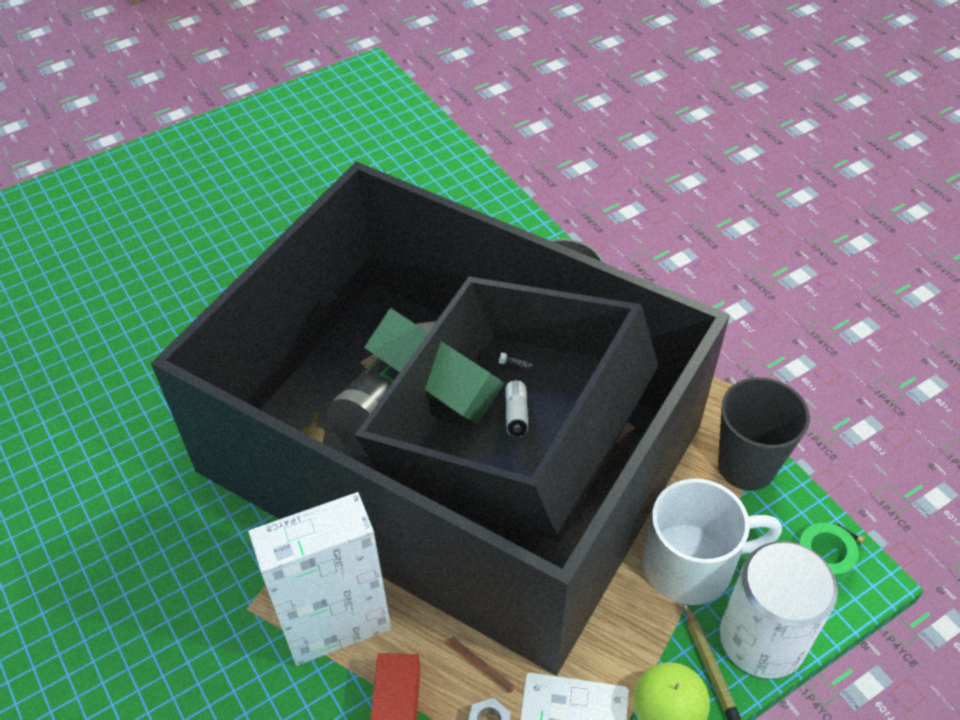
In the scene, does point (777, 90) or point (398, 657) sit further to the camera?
point (777, 90)

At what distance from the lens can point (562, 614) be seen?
0.791 metres

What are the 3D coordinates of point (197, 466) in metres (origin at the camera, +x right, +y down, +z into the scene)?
(-0.271, 0.102, 1.002)

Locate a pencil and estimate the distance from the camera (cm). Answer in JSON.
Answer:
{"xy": [712, 667], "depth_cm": 87.7}

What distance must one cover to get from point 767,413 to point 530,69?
6.632ft

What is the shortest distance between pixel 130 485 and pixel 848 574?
67.6cm

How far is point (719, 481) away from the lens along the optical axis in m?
1.003

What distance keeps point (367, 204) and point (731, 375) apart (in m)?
1.283

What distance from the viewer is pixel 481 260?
103.1cm

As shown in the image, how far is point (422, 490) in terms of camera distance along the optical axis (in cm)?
87.3

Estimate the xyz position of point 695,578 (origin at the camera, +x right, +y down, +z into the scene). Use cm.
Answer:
(18.3, 18.5, 88.5)

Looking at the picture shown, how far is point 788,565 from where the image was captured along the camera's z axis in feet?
2.711

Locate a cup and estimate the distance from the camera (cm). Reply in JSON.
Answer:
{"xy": [761, 423], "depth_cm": 100.2}

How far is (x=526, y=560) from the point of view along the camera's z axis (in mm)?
764

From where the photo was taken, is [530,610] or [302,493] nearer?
[530,610]

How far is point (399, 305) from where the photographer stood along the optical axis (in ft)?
3.756

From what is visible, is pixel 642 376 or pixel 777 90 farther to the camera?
pixel 777 90

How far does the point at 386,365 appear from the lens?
964mm

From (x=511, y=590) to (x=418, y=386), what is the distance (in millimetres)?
200
